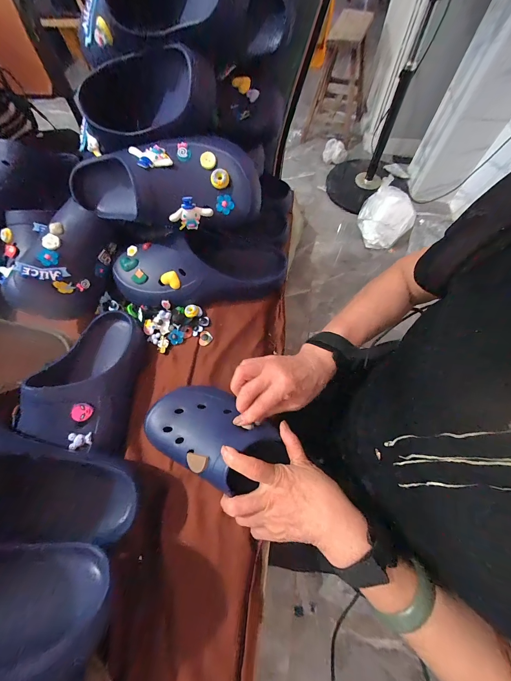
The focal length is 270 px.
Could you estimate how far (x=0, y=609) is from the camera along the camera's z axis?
0.214 metres

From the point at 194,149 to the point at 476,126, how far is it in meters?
1.458

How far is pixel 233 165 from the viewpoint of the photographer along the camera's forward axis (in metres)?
0.368

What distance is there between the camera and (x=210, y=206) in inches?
15.15

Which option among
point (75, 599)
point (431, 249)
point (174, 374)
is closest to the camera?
point (75, 599)

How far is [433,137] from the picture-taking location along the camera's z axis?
133.0 cm

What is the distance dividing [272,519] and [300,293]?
103.1 cm

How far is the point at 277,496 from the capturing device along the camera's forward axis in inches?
11.37

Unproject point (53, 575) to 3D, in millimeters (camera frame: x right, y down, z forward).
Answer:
(-184, 215, 248)

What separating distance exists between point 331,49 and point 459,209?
3.228 ft

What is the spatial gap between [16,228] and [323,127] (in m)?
1.747

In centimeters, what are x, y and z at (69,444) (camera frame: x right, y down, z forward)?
(-23.4, 13.0, 34.1)

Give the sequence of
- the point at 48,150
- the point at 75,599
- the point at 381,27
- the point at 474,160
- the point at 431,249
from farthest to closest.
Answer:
1. the point at 381,27
2. the point at 474,160
3. the point at 48,150
4. the point at 431,249
5. the point at 75,599

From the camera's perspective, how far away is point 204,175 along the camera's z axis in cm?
37.2

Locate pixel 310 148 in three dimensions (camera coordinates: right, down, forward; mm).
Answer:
(322, -1126, 1592)

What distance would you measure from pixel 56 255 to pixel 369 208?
1.271 metres

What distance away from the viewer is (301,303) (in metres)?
1.244

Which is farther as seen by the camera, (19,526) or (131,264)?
(131,264)

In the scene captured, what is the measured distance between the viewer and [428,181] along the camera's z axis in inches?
53.93

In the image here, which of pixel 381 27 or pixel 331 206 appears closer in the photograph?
pixel 331 206

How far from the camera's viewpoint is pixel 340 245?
4.349 feet

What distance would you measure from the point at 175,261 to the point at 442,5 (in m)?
1.784

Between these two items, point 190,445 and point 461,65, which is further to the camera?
point 461,65
